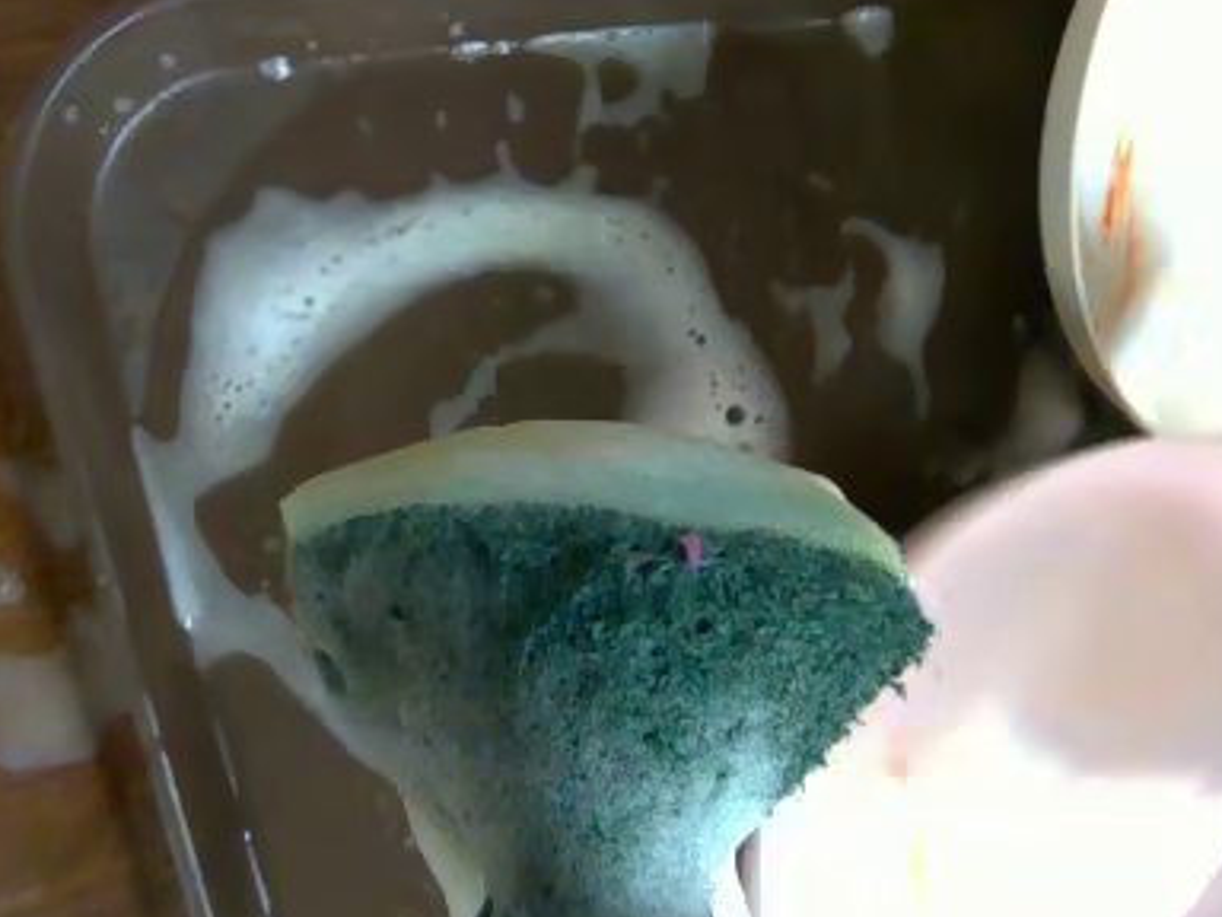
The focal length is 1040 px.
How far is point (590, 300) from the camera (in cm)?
23.8
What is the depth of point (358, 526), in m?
0.088
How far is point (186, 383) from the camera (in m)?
0.210
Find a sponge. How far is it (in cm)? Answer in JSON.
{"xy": [603, 651], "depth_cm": 7.9}
